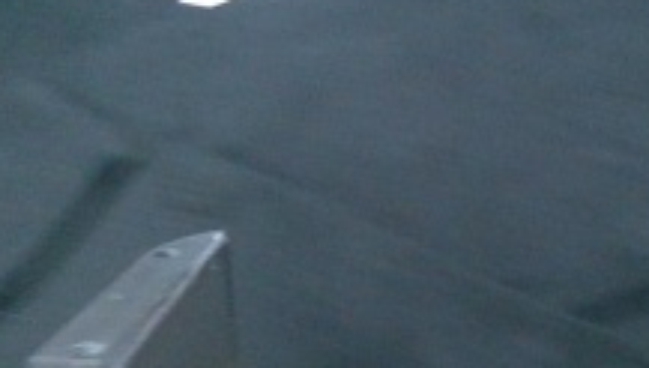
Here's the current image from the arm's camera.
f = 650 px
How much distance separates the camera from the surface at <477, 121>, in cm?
15.2
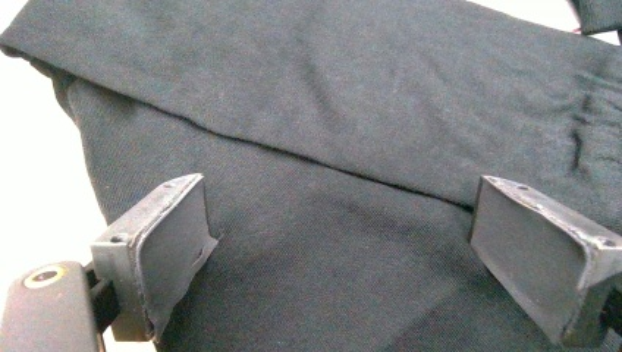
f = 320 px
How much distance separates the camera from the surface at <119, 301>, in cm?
6.7
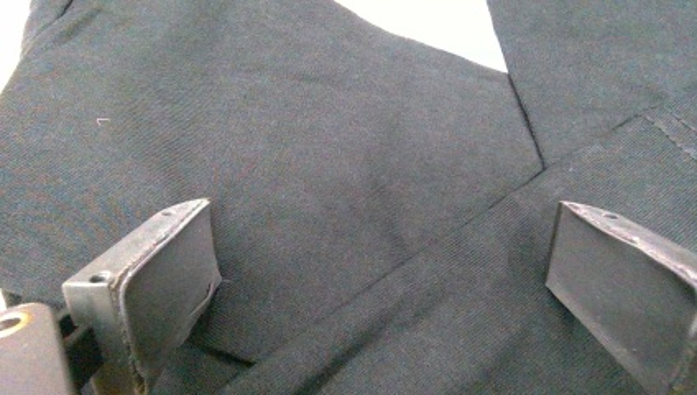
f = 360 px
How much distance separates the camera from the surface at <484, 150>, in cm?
10.6
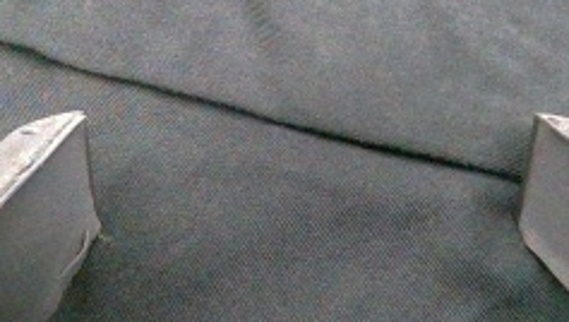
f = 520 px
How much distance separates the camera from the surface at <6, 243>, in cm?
7.0
